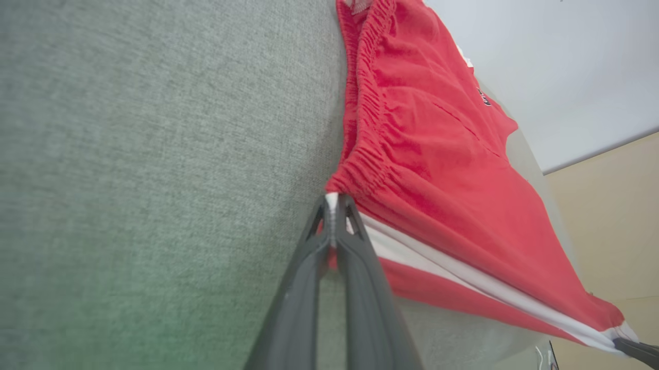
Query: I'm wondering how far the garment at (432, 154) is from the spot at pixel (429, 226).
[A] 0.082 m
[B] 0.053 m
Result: [B]
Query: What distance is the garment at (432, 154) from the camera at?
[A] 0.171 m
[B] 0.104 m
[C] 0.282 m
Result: [A]
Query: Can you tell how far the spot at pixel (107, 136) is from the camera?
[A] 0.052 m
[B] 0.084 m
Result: [B]
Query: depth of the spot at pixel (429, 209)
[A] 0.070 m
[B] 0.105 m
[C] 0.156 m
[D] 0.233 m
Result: [C]
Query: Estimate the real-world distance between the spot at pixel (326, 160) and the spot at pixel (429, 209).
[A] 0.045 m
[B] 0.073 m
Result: [B]
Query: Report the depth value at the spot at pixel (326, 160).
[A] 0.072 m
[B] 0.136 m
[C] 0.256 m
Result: [B]
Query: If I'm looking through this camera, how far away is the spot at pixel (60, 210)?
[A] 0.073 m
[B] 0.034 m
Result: [A]
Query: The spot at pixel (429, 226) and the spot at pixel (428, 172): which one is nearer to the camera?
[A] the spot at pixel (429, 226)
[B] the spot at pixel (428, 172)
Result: [A]
